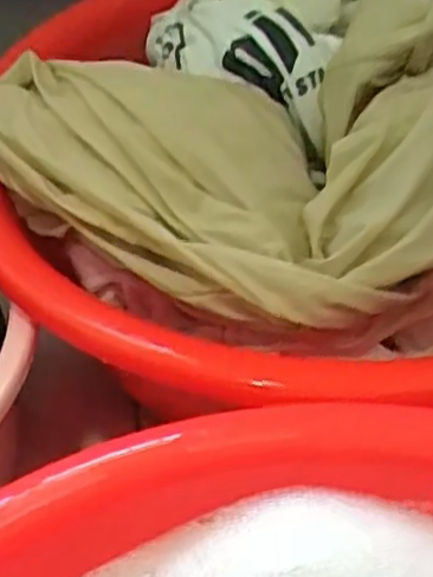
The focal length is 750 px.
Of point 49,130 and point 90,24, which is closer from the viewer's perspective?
point 49,130

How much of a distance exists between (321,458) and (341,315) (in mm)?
79

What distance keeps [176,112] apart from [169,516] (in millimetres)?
221

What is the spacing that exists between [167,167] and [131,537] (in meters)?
0.203

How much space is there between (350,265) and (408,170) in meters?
0.058

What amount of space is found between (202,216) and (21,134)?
0.472ft

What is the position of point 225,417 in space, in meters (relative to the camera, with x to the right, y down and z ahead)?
(0.004, 0.061, 0.352)

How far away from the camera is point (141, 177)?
432 millimetres

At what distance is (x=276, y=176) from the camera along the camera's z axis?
0.430 m

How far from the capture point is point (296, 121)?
1.534ft

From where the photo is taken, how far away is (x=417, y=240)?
0.393 meters

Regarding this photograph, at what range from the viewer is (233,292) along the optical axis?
0.392 m

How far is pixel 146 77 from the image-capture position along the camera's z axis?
453mm

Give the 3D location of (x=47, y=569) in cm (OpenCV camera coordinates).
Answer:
(-7.8, 13.0, 33.0)

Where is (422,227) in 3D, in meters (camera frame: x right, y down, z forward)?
(0.103, -0.029, 0.394)

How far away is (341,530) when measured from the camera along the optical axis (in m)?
0.322

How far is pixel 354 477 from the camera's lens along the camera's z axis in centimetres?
35.0

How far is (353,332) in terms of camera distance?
0.398 metres

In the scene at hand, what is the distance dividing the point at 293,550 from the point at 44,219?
0.272 meters
